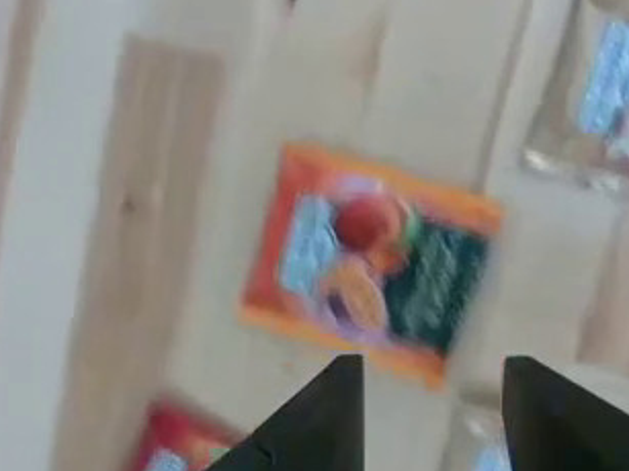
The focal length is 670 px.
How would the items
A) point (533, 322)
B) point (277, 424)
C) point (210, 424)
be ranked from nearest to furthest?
point (277, 424), point (533, 322), point (210, 424)

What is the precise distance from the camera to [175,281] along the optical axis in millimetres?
245

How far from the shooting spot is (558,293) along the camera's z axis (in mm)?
214

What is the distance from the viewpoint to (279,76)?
23.0 cm

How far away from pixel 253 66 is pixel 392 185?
0.205ft

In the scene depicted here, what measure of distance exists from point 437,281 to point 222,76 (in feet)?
0.333

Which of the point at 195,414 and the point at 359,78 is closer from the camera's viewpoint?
the point at 359,78

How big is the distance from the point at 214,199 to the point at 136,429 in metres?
0.092

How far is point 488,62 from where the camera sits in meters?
0.213

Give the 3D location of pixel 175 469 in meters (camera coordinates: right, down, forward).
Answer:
(-0.051, 0.087, 0.247)

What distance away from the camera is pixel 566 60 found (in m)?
0.205

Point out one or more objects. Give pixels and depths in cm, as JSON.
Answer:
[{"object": "orange sachet", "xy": [369, 291], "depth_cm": 22.7}]

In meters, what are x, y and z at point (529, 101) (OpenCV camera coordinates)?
(0.069, -0.043, 0.211)

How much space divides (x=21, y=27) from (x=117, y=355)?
0.123 m

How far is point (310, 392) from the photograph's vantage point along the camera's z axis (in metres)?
0.090

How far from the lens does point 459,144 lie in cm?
21.8

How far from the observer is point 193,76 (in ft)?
0.778

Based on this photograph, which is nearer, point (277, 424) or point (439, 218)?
point (277, 424)
